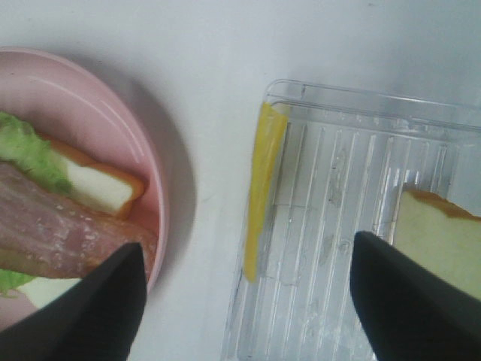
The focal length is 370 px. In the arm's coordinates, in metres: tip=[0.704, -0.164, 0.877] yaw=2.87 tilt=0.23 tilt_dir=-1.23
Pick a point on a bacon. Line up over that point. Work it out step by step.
Bacon: at (54, 237)
Going straight down, the gripper lands at: (258, 198)
Offset right in the picture ~ -0.124 m
Offset up in the picture ~ -0.031 m
Picture right, in the arm's axes = (cos(yaw), sin(yaw)) = (cos(2.87), sin(2.87)) = (-0.963, 0.268)
Picture up, in the arm's axes = (-sin(yaw), cos(yaw)) = (-0.268, -0.963)
Move = offset right * picture right + offset up * picture up = -0.124 * (-0.963, 0.268) + (-0.031) * (-0.268, -0.963) = (0.128, -0.003) m
Goal = tip + move = (0.704, -0.164) + (0.128, -0.003) = (0.832, -0.167) m
Length of the move = sqrt(0.128**2 + (-0.003)**2) = 0.128 m
Lined up to begin with (within 0.02 m)? 0.128 >= 0.02, so no
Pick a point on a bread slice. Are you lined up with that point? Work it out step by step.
Bread slice: at (438, 233)
Going straight down, the gripper lands at: (258, 198)
Offset right in the picture ~ 0.096 m
Offset up in the picture ~ -0.017 m
Picture right, in the arm's axes = (cos(yaw), sin(yaw)) = (cos(2.87), sin(2.87)) = (-0.963, 0.268)
Picture up, in the arm's axes = (-sin(yaw), cos(yaw)) = (-0.268, -0.963)
Move = offset right * picture right + offset up * picture up = 0.096 * (-0.963, 0.268) + (-0.017) * (-0.268, -0.963) = (-0.088, 0.042) m
Goal = tip + move = (0.704, -0.164) + (-0.088, 0.042) = (0.616, -0.122) m
Length of the move = sqrt((-0.088)**2 + 0.042**2) = 0.098 m
Lined up (within 0.02 m)? 0.098 >= 0.02, so no
